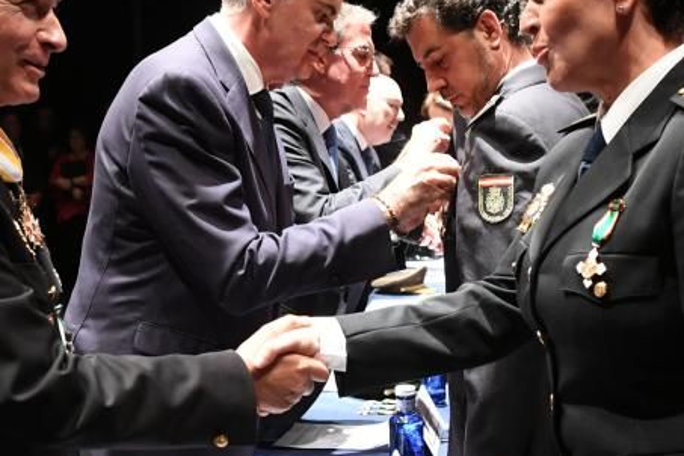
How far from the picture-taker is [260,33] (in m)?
2.21

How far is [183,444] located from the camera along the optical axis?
1483 millimetres

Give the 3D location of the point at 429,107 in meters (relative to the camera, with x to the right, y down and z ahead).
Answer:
(0.47, -0.64, 6.31)

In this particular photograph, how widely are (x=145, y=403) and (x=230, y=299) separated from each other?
56cm

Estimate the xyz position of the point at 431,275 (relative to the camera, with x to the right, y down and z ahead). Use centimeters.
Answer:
(41, 22, 538)

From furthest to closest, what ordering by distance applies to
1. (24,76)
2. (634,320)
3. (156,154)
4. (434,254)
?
1. (434,254)
2. (156,154)
3. (24,76)
4. (634,320)

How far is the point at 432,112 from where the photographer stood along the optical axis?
633cm

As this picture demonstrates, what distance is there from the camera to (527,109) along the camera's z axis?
2.20 meters

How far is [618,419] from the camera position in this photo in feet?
4.53

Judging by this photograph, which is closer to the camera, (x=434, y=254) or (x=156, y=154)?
(x=156, y=154)

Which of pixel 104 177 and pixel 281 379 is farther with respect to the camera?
pixel 104 177

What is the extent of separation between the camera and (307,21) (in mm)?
2229

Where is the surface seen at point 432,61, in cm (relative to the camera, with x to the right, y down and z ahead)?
(20, -36, 258)

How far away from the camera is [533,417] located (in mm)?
2128

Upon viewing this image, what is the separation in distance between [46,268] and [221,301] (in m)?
0.48

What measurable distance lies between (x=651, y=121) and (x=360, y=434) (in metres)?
1.46

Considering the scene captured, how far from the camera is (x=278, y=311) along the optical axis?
2.45 meters

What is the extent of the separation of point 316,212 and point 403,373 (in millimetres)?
1232

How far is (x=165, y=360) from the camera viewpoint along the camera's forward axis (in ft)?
4.97

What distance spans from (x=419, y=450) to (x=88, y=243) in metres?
0.82

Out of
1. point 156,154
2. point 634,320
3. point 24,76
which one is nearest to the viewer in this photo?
point 634,320

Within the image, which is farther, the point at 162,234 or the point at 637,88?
the point at 162,234

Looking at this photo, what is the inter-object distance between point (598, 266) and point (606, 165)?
14 cm
